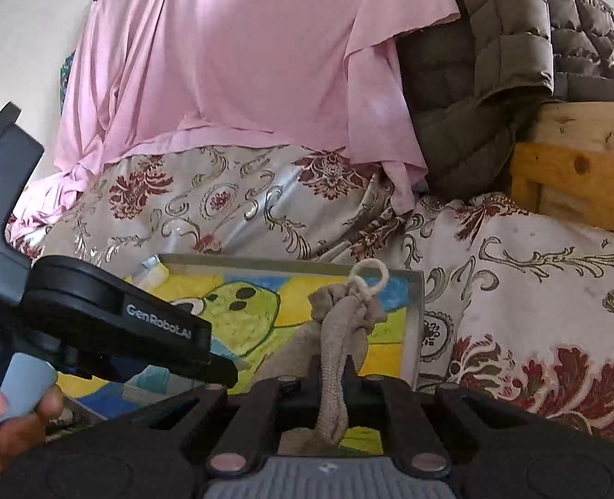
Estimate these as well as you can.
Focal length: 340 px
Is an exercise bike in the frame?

No.

From the camera's point of view, is the point at 528,251 more than 50 centimeters away?

No.

For this image, determine the depth of the pink cloth at pixel 242,61. Answer in centimetres. Roughly is fine.

82

